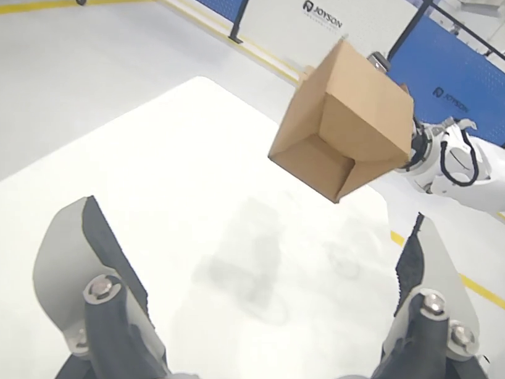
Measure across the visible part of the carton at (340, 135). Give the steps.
Actual size: about 10.9 cm
Endpoints: (302, 181), (390, 78)
Size in the image = sqrt((390 - 302)^2 + (181 - 78)^2) = 135 px
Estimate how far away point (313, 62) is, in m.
2.96
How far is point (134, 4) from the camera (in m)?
2.46
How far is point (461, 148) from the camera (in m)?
0.36
